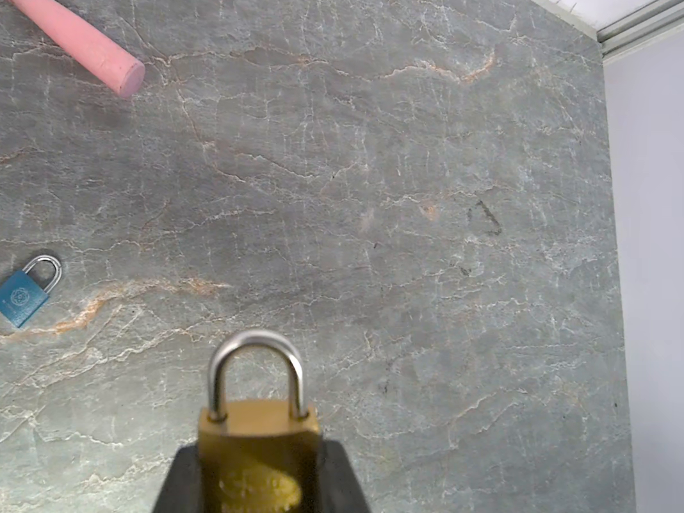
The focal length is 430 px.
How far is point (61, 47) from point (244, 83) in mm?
141

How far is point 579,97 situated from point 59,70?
61.9 cm

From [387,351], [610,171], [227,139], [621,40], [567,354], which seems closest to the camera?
[227,139]

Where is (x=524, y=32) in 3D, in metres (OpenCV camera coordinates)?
(0.217, -0.261, 0.579)

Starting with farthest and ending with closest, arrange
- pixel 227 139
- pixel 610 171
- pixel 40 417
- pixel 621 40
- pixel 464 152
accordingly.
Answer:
pixel 621 40 > pixel 610 171 > pixel 464 152 > pixel 227 139 > pixel 40 417

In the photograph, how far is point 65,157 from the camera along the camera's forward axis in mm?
256

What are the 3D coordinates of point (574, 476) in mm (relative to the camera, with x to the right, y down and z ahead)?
(225, 206, 515)

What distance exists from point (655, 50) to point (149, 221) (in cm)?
69.8

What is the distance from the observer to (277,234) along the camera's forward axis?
345mm

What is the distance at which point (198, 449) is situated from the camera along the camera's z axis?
0.281 feet

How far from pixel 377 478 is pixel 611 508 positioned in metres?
0.310

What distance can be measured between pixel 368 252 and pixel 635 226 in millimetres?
409

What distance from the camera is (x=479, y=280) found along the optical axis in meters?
0.472

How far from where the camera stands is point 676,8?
2.122ft

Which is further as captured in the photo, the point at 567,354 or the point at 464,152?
the point at 567,354

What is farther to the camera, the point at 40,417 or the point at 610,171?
the point at 610,171

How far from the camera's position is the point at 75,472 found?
0.244 meters

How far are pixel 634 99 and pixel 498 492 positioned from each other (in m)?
0.511

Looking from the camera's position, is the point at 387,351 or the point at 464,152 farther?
the point at 464,152

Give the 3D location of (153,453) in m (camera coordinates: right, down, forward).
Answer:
(-0.125, 0.122, 0.273)

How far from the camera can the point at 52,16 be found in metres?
0.240

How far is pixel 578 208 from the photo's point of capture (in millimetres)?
589

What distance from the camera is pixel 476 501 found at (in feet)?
1.415
